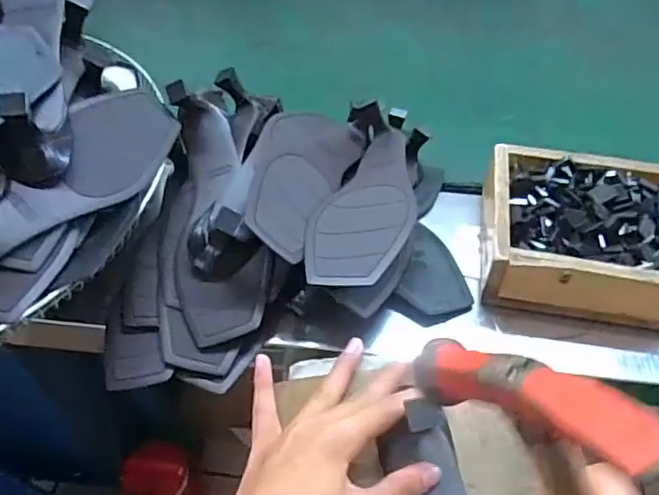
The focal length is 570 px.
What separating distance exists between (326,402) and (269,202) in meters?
0.165

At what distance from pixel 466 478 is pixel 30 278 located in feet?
1.069

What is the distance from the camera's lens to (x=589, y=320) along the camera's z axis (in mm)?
467

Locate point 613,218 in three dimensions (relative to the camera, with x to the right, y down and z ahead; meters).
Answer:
(0.243, -0.025, 0.475)

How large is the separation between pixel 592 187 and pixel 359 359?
0.885 feet

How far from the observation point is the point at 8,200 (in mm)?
420

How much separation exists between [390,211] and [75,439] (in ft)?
2.391

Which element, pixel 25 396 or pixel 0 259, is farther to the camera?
pixel 25 396

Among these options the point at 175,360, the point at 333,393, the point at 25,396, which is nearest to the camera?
the point at 333,393

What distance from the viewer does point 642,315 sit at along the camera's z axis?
45.3 cm

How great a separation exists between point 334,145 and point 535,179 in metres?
0.196

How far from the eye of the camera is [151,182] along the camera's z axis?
0.481m

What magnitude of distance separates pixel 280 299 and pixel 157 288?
104 mm

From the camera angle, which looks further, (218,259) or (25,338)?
(25,338)

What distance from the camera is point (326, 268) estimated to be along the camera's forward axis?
0.428 meters

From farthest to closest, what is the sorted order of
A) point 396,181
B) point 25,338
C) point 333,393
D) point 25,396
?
point 25,396
point 25,338
point 396,181
point 333,393

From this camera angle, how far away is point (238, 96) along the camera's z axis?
563mm

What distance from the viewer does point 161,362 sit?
0.459 meters

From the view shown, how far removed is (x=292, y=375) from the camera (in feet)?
1.352

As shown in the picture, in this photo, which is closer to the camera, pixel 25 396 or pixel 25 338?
pixel 25 338

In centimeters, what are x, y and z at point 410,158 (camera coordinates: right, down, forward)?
(8.4, -9.2, 58.4)

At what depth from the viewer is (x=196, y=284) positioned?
47.7 cm

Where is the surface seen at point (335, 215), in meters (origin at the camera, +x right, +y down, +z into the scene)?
(0.005, -0.026, 0.473)
